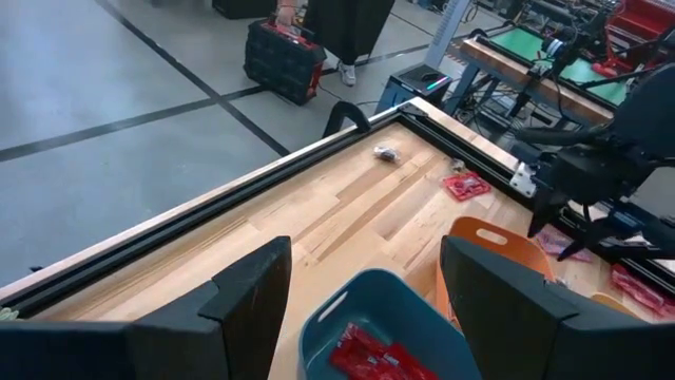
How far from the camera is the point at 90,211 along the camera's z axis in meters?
1.380

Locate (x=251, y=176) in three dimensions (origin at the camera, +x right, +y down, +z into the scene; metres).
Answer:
(-0.134, -0.024, 0.518)

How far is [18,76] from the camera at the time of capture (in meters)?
1.834

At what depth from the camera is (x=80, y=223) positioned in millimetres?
1330

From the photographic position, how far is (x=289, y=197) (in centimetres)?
52.6

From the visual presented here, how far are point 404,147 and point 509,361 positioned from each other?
0.682m

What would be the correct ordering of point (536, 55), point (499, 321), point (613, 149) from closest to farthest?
1. point (499, 321)
2. point (613, 149)
3. point (536, 55)

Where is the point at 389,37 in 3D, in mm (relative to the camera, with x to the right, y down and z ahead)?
(629, -1952, 4279)

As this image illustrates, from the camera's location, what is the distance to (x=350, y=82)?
2.995 metres

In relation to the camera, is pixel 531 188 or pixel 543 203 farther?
pixel 531 188

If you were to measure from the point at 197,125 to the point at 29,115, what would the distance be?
0.769 m

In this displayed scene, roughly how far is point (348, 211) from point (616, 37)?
2502mm

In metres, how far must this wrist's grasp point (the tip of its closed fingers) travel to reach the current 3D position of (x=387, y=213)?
0.462

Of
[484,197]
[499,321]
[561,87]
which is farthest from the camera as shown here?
[561,87]

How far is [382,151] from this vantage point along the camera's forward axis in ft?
2.211

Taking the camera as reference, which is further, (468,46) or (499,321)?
(468,46)

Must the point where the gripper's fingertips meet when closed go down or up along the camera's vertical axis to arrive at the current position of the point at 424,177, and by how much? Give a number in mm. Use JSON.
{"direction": "up", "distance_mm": 48}

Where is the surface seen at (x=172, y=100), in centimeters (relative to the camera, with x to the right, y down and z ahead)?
(-102.2, -56.2, 207.6)

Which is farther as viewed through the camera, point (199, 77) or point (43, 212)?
point (199, 77)

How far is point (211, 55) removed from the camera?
2630 mm

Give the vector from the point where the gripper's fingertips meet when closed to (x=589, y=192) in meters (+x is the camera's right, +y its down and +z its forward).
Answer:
(0.224, -0.019, 0.207)

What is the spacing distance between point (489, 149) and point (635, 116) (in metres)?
0.540

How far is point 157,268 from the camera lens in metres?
0.387

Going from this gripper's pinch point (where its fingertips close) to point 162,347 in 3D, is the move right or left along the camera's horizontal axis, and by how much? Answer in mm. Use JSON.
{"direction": "left", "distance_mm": 31}

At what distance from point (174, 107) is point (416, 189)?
1873mm

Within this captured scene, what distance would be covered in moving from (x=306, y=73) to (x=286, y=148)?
1.893ft

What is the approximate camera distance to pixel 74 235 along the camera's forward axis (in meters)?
1.288
